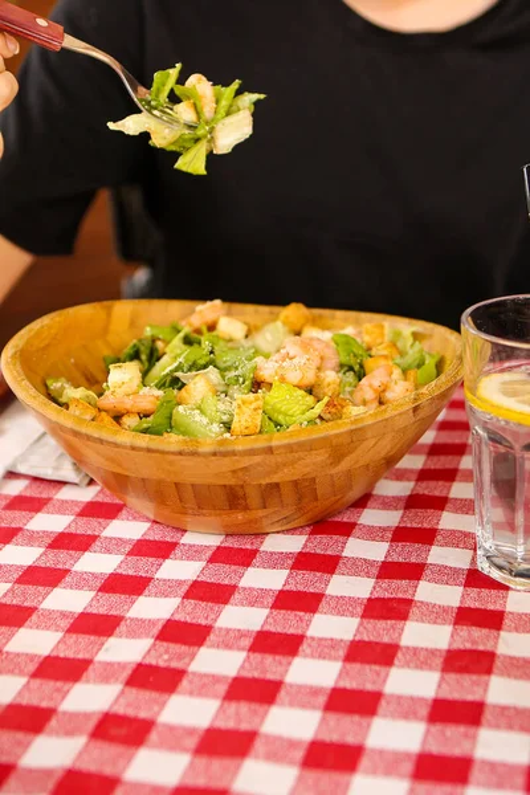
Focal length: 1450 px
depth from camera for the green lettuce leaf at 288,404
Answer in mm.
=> Estimated at 820 mm.
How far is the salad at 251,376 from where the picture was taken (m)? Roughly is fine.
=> About 0.87 m.
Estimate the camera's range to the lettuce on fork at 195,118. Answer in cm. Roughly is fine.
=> Looks like 92 cm.
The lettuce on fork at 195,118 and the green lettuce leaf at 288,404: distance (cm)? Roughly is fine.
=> Estimated: 21 cm.
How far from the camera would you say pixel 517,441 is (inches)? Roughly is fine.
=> Close to 30 in.
